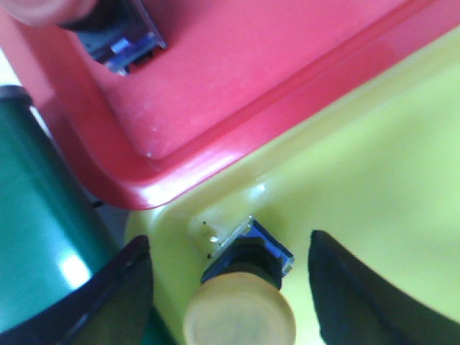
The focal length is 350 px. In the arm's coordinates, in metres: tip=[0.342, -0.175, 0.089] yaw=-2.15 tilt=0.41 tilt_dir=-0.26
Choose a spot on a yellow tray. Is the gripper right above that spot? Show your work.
Yellow tray: pixel (366, 172)
Spot straight below the gripper: (249, 237)
Gap right in the image ≈ 0.057 m
Gap up in the image ≈ 0.028 m
Image right, in the arm's axes = (cos(yaw), sin(yaw)) = (cos(-2.15), sin(-2.15)) = (-0.547, -0.837)
Image up, in the arm's axes = (-sin(yaw), cos(yaw)) = (0.837, -0.547)
Move = gap right × image right + gap up × image up = 0.057 × (-0.547, -0.837) + 0.028 × (0.837, -0.547) = (-0.008, -0.063) m
Target = tip + move = (0.342, -0.175) + (-0.008, -0.063) = (0.334, -0.238) m
Distance to move = √((-0.008)² + (-0.063)²) = 0.064 m
Lined up (within 0.02 m)? 0.064 ≥ 0.02, so no
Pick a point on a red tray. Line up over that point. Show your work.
Red tray: pixel (248, 67)
Spot straight below the gripper: (249, 237)
Gap right in the image ≈ -0.002 m
Gap up in the image ≈ 0.085 m
Image right, in the arm's axes = (cos(yaw), sin(yaw)) = (cos(-2.15), sin(-2.15)) = (-0.547, -0.837)
Image up, in the arm's axes = (-sin(yaw), cos(yaw)) = (0.837, -0.547)
Move = gap right × image right + gap up × image up = -0.002 × (-0.547, -0.837) + 0.085 × (0.837, -0.547) = (0.072, -0.045) m
Target = tip + move = (0.342, -0.175) + (0.072, -0.045) = (0.414, -0.220) m
Distance to move = √(0.072² + (-0.045)²) = 0.085 m
Lined up before moving (within 0.02 m)? 0.085 ≥ 0.02, so no
